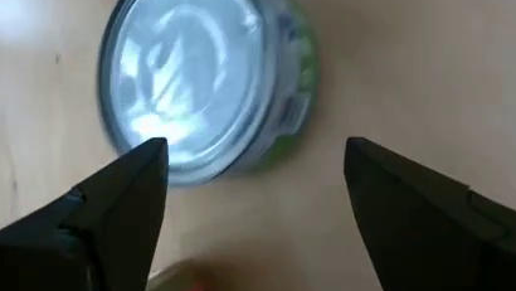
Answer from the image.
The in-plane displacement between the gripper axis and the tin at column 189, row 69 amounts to 20 millimetres to the left and 12 millimetres up.
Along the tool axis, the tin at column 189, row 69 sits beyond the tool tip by 41 millimetres.
